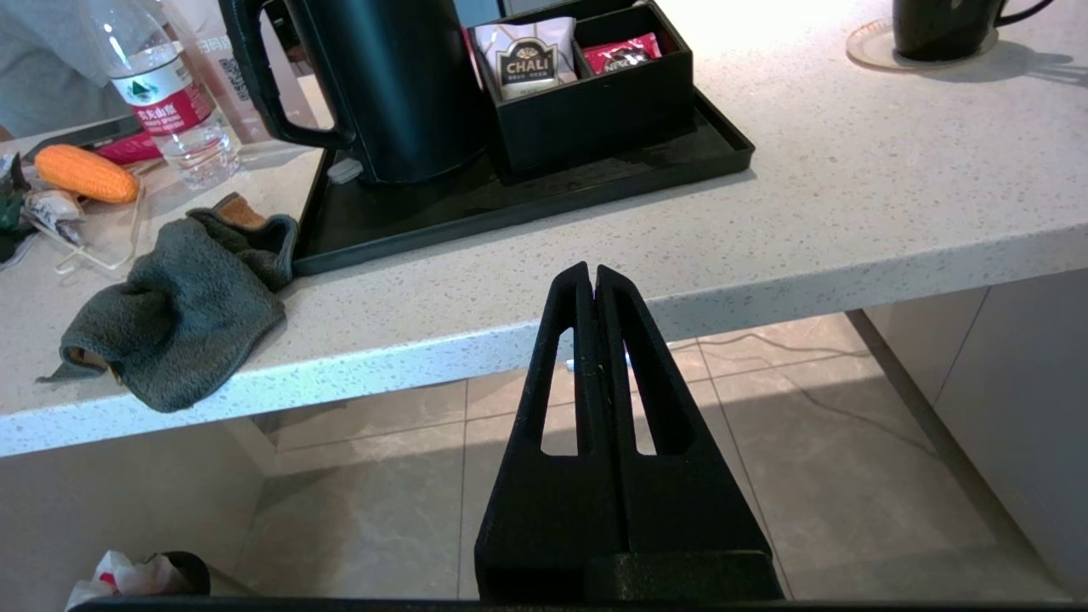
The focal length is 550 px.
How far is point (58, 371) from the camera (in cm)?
40.4
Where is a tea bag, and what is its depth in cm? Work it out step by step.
Position in the image: (527, 49)
Edges: (487, 62), (572, 54)
Apparent size = √((572 - 487)² + (62 - 54)²) = 85 px
Actual size ≈ 7.5 cm
Distance from the camera = focal length · actual size / apparent size = 550 · 7.5 / 85 = 48.5 cm
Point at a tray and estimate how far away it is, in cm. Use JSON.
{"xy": [368, 222], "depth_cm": 47.4}
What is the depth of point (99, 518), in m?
0.974
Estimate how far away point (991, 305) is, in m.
0.901
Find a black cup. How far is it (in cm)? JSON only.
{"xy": [938, 26], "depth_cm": 47.1}
